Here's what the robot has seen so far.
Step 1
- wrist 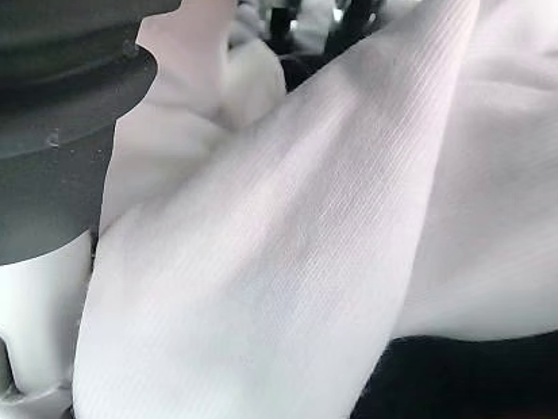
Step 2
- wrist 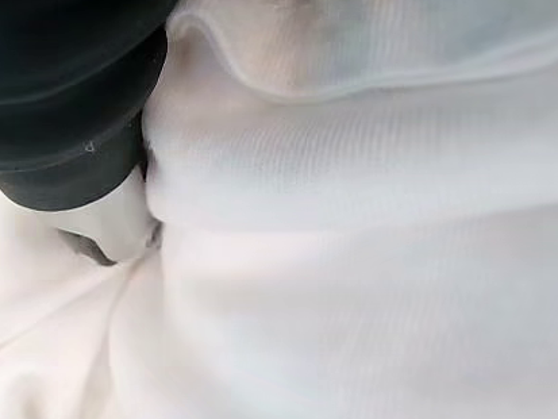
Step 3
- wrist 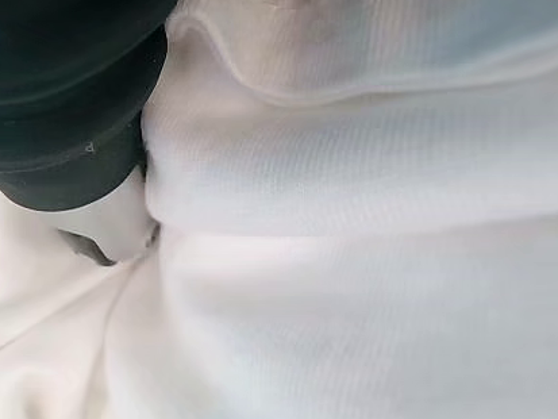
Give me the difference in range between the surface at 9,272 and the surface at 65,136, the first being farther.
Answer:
Estimated 29mm.
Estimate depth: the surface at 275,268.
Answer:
Around 73mm.
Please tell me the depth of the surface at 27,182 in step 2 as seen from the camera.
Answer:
About 60mm from the camera.
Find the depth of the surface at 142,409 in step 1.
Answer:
73mm.
